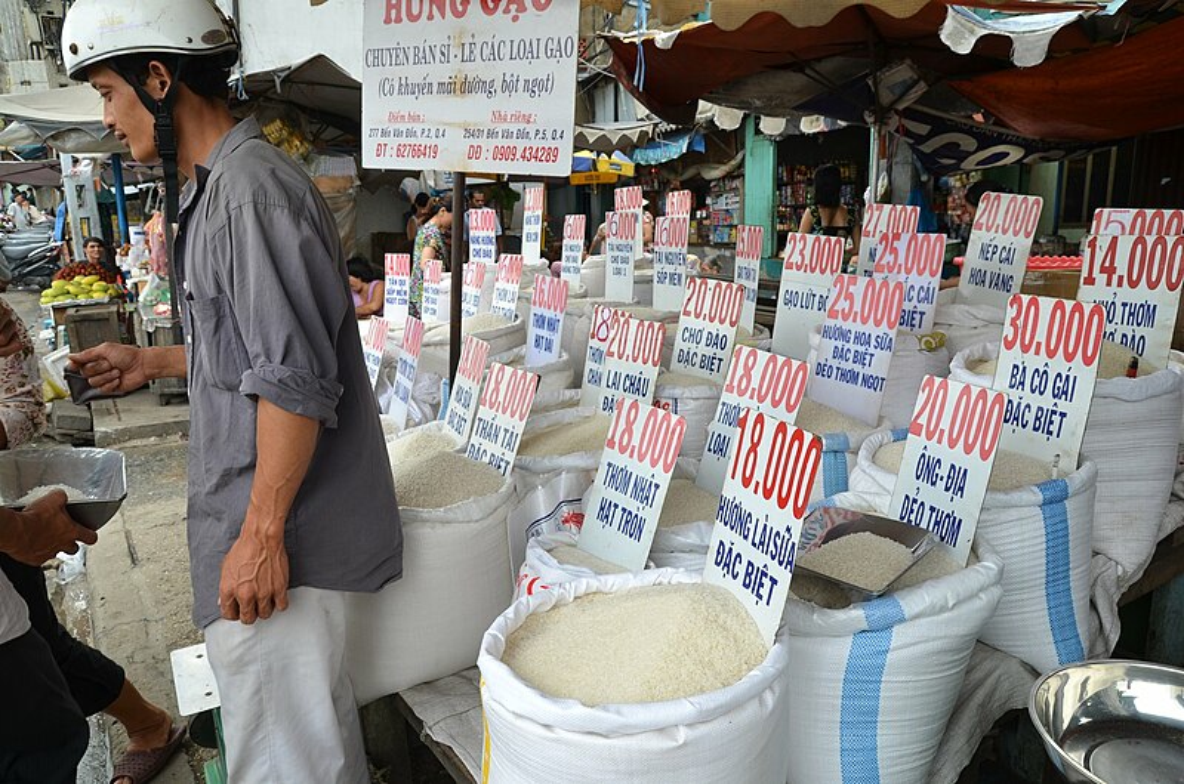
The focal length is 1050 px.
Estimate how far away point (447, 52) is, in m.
2.186
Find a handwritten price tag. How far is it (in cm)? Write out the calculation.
Location: (762, 515)
Opposite edges: (765, 642), (774, 417)
Size in pixels = √((774 − 765)² + (642 − 417)²) = 225 px
Physical size ≈ 31.5 cm
Depth = focal length × physical size / size in pixels = 1050 × 31.5 / 225 = 147.0 cm
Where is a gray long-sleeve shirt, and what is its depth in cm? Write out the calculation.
Location: (283, 364)
Opposite edges: (239, 124), (314, 586)
Size in pixels = √((314 − 239)² + (586 − 124)²) = 468 px
Physical size ≈ 74.0 cm
Depth = focal length × physical size / size in pixels = 1050 × 74.0 / 468 = 166.0 cm
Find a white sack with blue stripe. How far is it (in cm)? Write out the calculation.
Location: (1026, 559)
Opposite edges: (899, 432), (1091, 636)
Size in pixels = √((1091 − 899)² + (636 − 432)²) = 280 px
Physical size ≈ 45.9 cm
Depth = focal length × physical size / size in pixels = 1050 × 45.9 / 280 = 172.1 cm
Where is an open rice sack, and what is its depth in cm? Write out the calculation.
Location: (432, 576)
Opposite edges: (397, 691), (465, 457)
Size in pixels = √((465 − 397)² + (691 − 457)²) = 244 px
Physical size ≈ 44.3 cm
Depth = focal length × physical size / size in pixels = 1050 × 44.3 / 244 = 190.6 cm
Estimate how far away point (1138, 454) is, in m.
1.917
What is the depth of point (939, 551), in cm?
165.1
